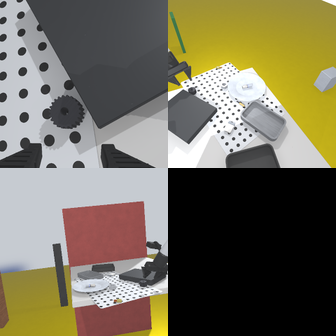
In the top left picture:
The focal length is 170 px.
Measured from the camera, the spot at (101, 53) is 16.6cm away.
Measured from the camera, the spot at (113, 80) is 15.7cm away.
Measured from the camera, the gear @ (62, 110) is 16.7cm away.
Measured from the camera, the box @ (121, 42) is 16.6cm away.
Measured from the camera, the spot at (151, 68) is 15.4cm away.
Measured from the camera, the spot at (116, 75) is 15.8cm away.
